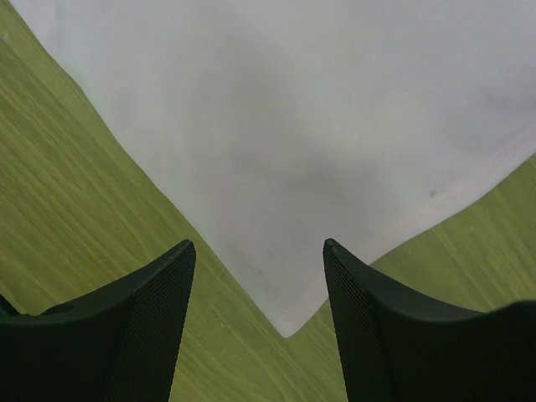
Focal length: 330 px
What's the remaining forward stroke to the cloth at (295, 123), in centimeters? 8.1
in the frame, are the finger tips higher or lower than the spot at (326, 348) higher
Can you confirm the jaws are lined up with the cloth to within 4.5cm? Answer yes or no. yes
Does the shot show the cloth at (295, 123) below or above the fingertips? above
